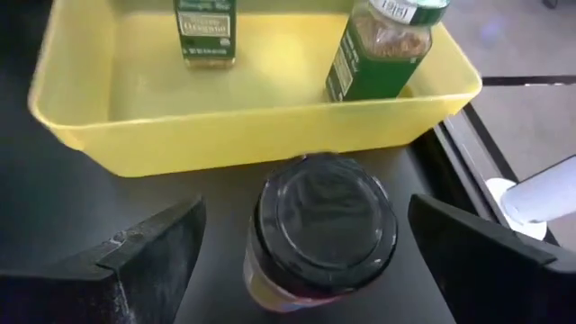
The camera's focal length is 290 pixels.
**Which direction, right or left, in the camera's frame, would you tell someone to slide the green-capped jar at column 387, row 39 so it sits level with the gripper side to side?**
Left.

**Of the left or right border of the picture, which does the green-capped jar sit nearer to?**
Right.

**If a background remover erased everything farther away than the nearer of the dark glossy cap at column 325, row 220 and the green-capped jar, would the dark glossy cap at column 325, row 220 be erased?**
No.

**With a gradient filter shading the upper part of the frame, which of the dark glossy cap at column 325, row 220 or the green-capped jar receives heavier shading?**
The green-capped jar.

